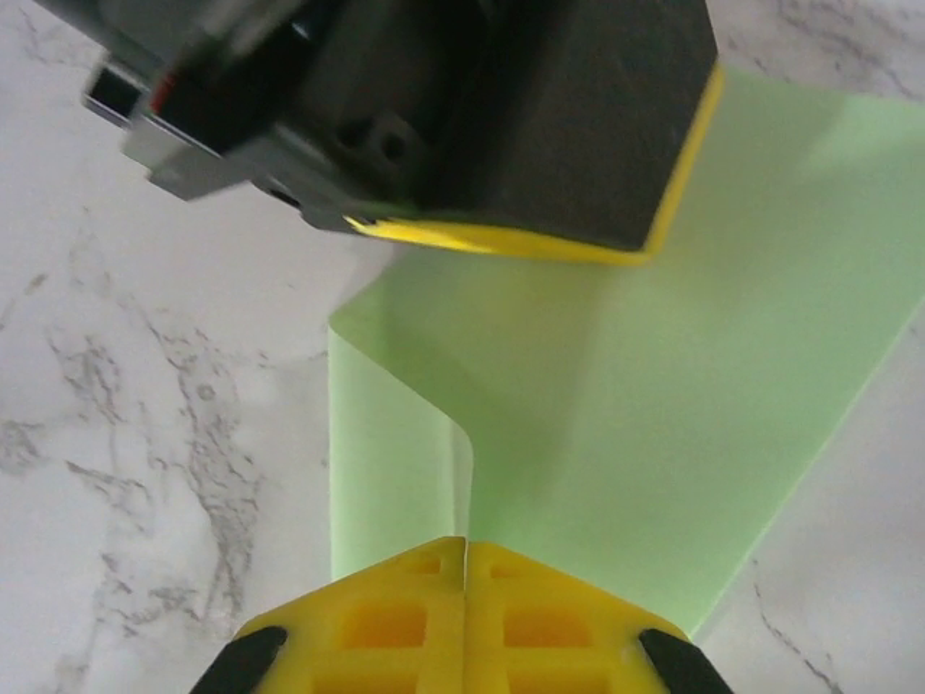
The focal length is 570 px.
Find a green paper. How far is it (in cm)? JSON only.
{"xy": [643, 411], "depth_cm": 11.4}
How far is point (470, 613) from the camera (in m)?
0.067
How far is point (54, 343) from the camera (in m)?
0.162
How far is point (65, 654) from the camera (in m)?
0.126
